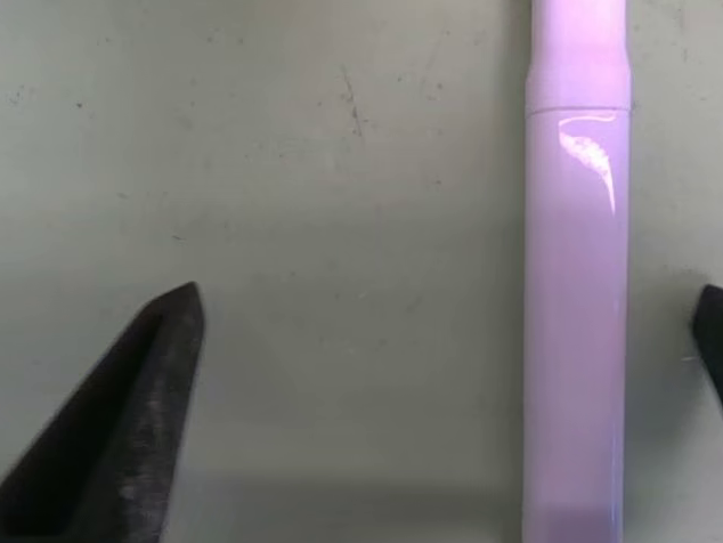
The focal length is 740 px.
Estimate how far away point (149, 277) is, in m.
0.133
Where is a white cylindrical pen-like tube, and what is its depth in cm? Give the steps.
Pixel: (578, 84)
Endpoints: (524, 319), (625, 321)
Size in pixels = √((625 - 524)² + (321 - 319)²) = 101 px
True size ≈ 1.6 cm
Depth = focal length · true size / size in pixels = 740 · 1.6 / 101 = 11.7 cm
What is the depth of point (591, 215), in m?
0.113
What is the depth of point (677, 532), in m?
0.133
